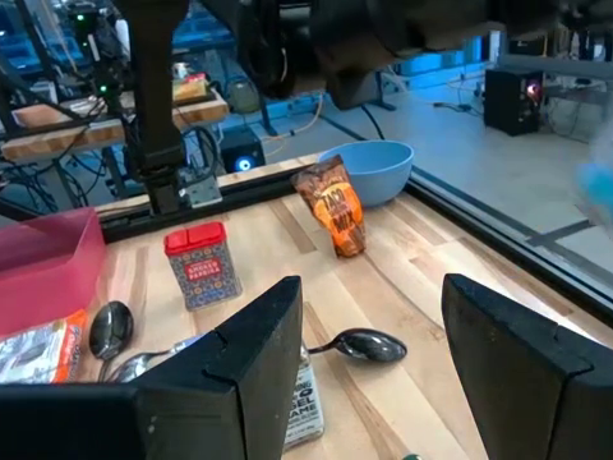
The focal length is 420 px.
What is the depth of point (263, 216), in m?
0.67
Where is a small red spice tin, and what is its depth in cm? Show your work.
Pixel: (197, 249)
Edges: (191, 229), (215, 302)
Size in pixels = sqrt((215 - 191)^2 + (302 - 229)^2) = 77 px
True size ≈ 8.8 cm
Distance = focal length * true size / size in pixels = 420 * 8.8 / 77 = 48.0 cm
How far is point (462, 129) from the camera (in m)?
3.79
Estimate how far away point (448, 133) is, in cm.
372.8
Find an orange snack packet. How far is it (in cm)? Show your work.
Pixel: (322, 184)
Edges: (314, 165), (358, 253)
Size in pixels = sqrt((358 - 314)^2 + (253 - 165)^2) = 98 px
True size ≈ 12.2 cm
Distance = focal length * true size / size in pixels = 420 * 12.2 / 98 = 52.3 cm
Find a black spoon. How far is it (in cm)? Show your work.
Pixel: (111, 326)
Edges: (91, 332), (124, 349)
Size in pixels = sqrt((124 - 91)^2 + (349 - 332)^2) = 37 px
True size ≈ 3.9 cm
Distance = focal length * true size / size in pixels = 420 * 3.9 / 37 = 44.3 cm
